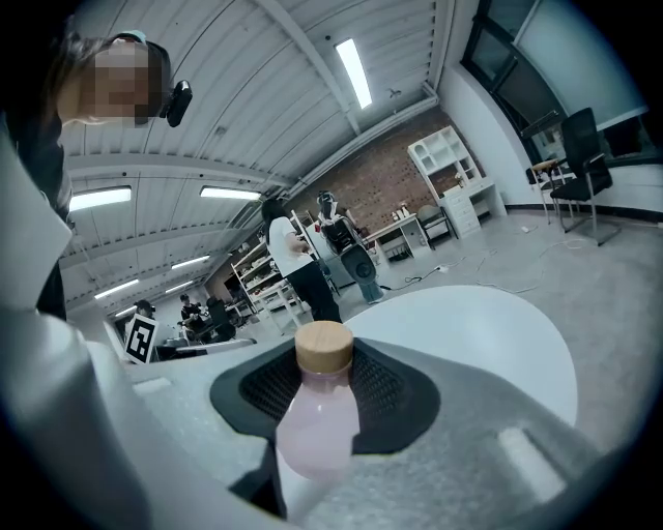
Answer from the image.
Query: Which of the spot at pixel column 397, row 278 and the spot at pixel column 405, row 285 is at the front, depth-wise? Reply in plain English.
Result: Looking at the spot at pixel column 397, row 278 and the spot at pixel column 405, row 285, the camera sits closer to the spot at pixel column 405, row 285.
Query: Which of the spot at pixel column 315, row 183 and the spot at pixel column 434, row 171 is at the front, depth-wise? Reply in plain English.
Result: Looking at the spot at pixel column 315, row 183 and the spot at pixel column 434, row 171, the camera sits closer to the spot at pixel column 434, row 171.
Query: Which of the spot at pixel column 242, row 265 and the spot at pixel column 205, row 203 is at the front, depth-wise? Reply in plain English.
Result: Looking at the spot at pixel column 242, row 265 and the spot at pixel column 205, row 203, the camera sits closer to the spot at pixel column 205, row 203.
